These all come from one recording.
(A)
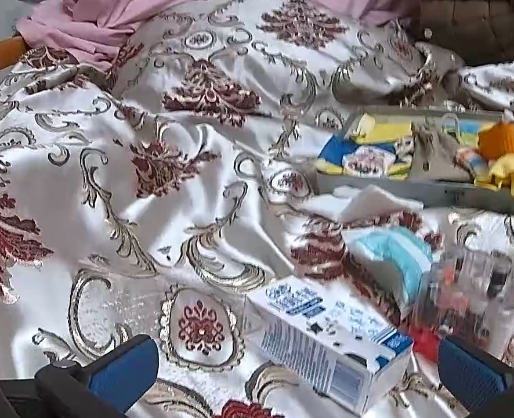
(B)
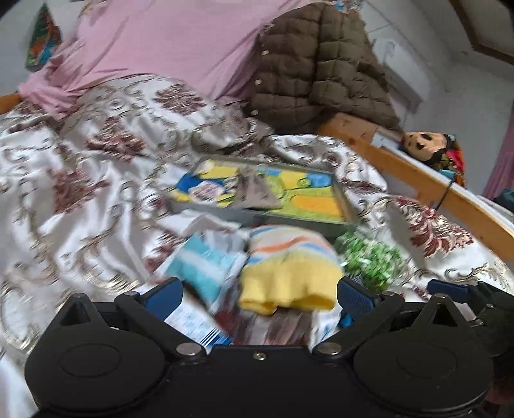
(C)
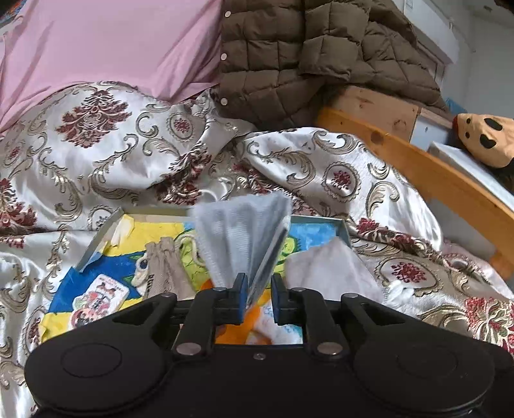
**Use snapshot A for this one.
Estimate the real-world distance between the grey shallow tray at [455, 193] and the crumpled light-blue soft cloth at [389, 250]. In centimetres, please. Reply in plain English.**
approx 16.3 centimetres

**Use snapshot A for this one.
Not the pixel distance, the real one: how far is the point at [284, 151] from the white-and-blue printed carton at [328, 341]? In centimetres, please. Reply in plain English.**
Just about 45.8 centimetres.

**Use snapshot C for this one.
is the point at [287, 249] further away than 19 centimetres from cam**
yep

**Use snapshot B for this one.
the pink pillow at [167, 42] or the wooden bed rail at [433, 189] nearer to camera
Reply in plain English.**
That would be the wooden bed rail.

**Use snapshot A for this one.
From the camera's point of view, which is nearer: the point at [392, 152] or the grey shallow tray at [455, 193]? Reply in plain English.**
The grey shallow tray at [455, 193] is the nearer one.

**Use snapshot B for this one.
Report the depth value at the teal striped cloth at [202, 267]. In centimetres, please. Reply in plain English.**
The teal striped cloth at [202, 267] sits about 26.1 centimetres away.

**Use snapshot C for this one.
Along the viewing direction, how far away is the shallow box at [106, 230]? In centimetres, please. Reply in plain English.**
32.9 centimetres from the camera.

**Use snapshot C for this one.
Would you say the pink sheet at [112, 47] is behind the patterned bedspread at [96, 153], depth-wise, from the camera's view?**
yep

